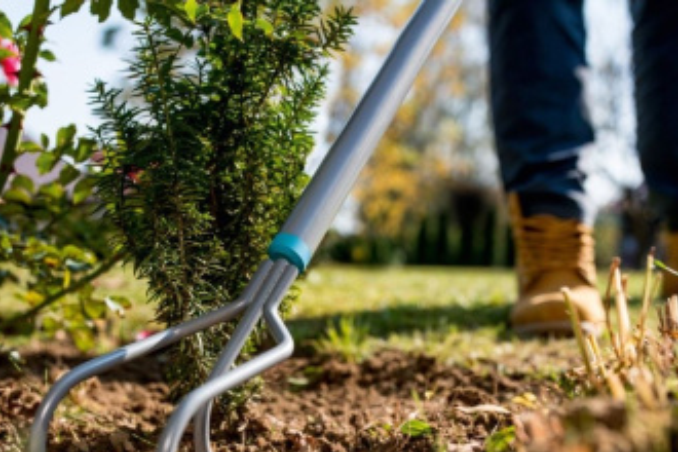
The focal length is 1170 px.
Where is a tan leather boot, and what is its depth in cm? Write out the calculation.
Pixel: (553, 274)
Endpoints: (543, 214), (563, 333)
Apparent span = sqrt((563 - 543)^2 + (333 - 214)^2) = 121 px
Actual span ≈ 15.0 cm
Depth = focal length * actual span / apparent span = 1170 * 15.0 / 121 = 145.0 cm
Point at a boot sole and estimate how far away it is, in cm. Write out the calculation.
Pixel: (555, 329)
Endpoints: (514, 329), (600, 327)
Apparent span = sqrt((600 - 514)^2 + (329 - 327)^2) = 86 px
Actual span ≈ 10.4 cm
Depth = focal length * actual span / apparent span = 1170 * 10.4 / 86 = 141.5 cm
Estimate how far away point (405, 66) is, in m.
1.037
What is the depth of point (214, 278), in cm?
109.8
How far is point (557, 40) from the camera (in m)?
1.446
